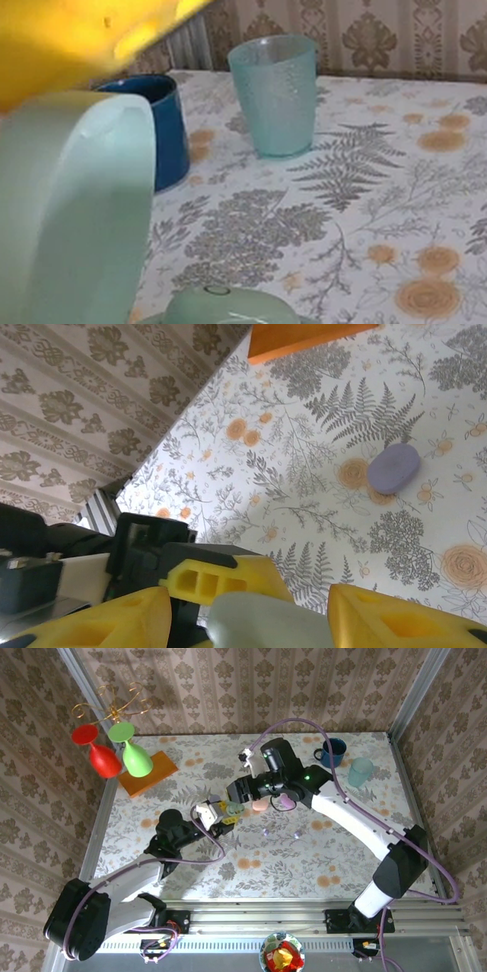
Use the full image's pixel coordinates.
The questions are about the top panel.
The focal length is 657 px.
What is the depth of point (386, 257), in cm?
45.7
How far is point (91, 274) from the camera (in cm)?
8.8
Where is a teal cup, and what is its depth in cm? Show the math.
Position in the image: (274, 95)
Opposite edges: (272, 36), (272, 156)
Size in pixels = 156 - 36 = 120 px
Real size: about 11.2 cm
Depth = focal length * real size / size in pixels = 657 * 11.2 / 120 = 61.3 cm
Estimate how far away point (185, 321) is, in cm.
9.5
